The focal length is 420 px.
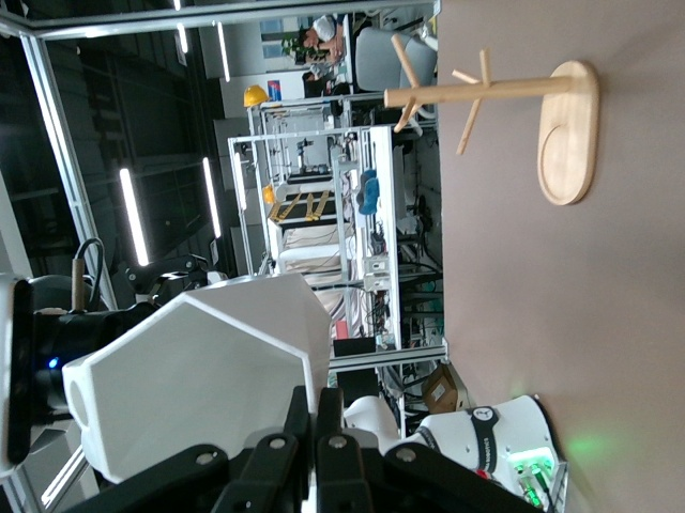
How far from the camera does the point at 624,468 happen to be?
61.2cm

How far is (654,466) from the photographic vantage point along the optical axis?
55.2 centimetres

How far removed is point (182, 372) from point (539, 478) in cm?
84.7

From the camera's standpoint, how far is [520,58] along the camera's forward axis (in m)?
0.784

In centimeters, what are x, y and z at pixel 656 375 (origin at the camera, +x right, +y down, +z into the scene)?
(40.2, 15.2, 52.9)

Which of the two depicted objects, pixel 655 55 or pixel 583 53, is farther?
pixel 583 53

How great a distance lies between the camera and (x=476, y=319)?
3.923 ft

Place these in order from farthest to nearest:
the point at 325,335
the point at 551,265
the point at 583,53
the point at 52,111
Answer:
1. the point at 52,111
2. the point at 551,265
3. the point at 583,53
4. the point at 325,335

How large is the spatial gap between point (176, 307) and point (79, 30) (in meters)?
1.388

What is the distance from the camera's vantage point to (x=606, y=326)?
2.034 feet

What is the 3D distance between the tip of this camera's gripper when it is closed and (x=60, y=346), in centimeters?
20.6

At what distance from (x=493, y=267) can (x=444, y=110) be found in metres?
0.541

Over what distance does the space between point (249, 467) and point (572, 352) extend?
753 millimetres

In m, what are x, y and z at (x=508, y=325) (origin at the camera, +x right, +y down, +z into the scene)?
(0.384, 0.158, 0.969)

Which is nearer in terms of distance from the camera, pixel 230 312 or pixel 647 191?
pixel 230 312

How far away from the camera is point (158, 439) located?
165 millimetres

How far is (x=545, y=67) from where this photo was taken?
0.706 metres

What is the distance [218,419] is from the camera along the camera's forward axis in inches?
7.31

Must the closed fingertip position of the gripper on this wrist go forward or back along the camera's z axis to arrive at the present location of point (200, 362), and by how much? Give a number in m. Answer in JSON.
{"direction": "forward", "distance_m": 0.023}

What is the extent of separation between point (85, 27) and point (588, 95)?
4.235 feet

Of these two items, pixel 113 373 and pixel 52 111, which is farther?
pixel 52 111

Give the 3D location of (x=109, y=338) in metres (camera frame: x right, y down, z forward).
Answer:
(-0.159, 0.054, 0.277)

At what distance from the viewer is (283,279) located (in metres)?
0.184

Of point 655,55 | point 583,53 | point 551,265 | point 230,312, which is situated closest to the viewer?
point 230,312

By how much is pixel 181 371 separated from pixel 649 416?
2.065 feet

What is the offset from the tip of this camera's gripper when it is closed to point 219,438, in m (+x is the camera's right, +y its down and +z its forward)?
(-0.044, 0.019, 0.016)

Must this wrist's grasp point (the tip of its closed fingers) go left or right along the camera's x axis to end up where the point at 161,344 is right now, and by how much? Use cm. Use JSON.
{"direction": "left", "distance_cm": 6.4}
